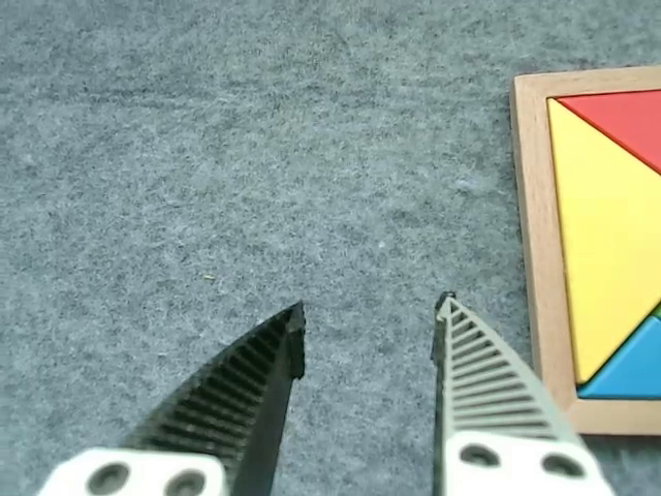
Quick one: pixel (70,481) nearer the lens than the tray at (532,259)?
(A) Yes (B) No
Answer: (A) Yes
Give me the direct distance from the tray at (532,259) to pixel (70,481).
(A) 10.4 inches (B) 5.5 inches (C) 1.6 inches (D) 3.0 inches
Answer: (B) 5.5 inches
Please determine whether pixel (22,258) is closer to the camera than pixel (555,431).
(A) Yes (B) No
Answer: (B) No
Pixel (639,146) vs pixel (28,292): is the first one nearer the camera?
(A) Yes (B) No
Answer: (A) Yes
